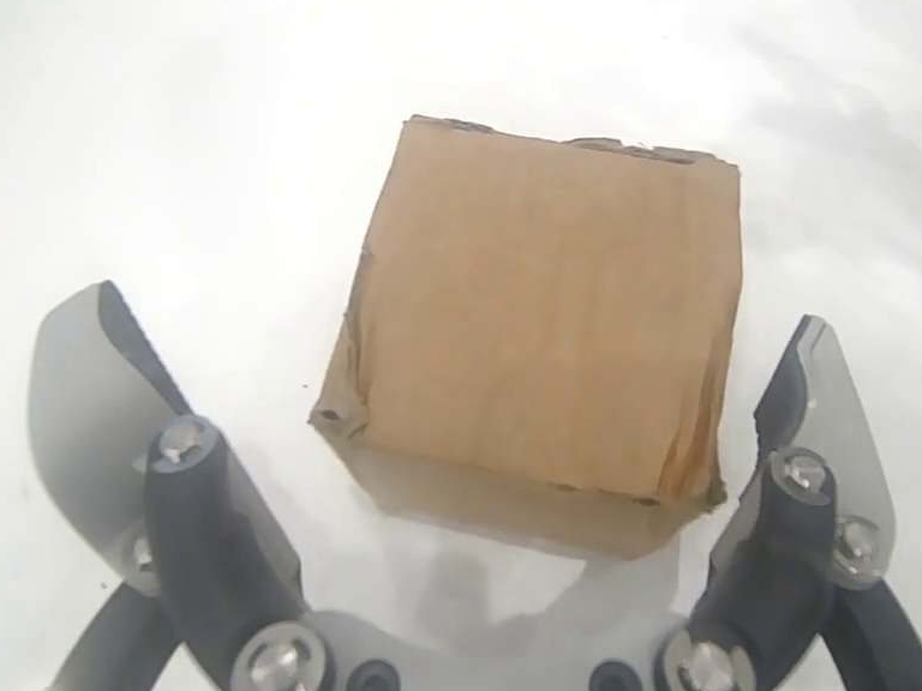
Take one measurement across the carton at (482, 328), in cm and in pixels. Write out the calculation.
True size ≈ 7.1 cm
Edges: (347, 308), (726, 364)
Size in the image = √((726 − 347)² + (364 − 308)²) = 383 px
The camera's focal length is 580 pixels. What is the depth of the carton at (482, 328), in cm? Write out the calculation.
Distance from the camera = focal length × true size / size in the image = 580 × 7.1 / 383 = 10.8 cm
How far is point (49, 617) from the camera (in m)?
0.156
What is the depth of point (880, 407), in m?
0.190
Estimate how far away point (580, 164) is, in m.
0.129
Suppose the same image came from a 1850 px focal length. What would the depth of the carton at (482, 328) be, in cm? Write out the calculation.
Distance from the camera = focal length × true size / size in the image = 1850 × 7.1 / 383 = 34.3 cm
